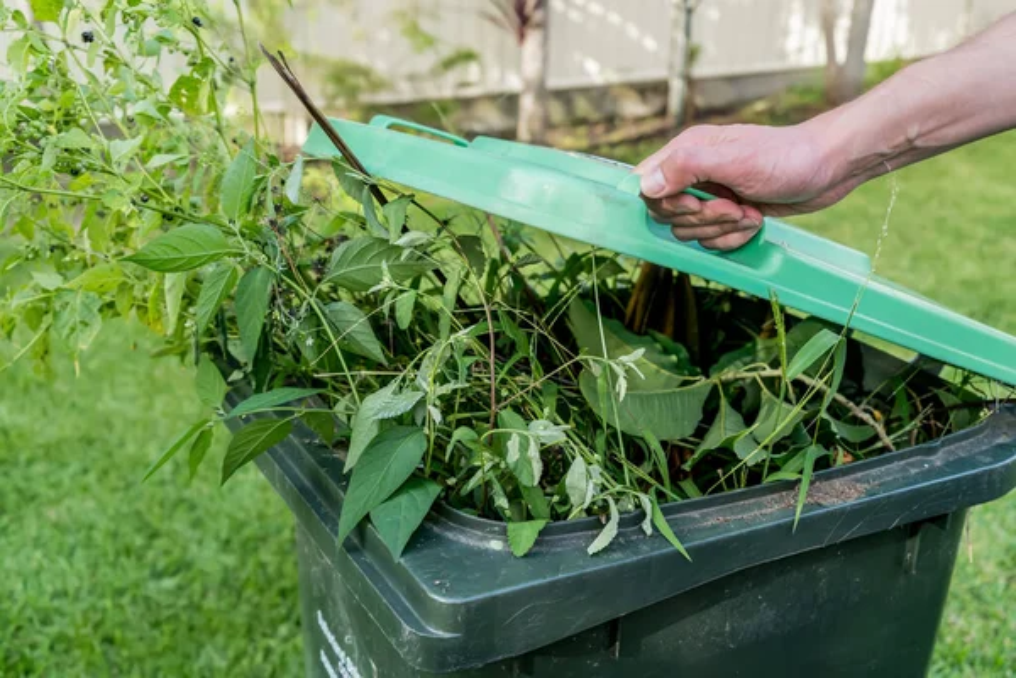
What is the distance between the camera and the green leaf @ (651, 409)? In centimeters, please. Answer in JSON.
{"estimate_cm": 137}

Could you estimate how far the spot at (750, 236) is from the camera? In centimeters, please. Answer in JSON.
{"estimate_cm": 134}

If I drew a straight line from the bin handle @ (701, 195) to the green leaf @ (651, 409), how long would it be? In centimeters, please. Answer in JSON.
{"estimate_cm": 19}

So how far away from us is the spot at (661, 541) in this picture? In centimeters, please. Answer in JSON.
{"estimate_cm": 123}

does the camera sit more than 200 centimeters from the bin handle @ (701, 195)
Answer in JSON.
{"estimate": false}

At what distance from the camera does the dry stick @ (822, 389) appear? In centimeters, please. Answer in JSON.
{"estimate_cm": 150}

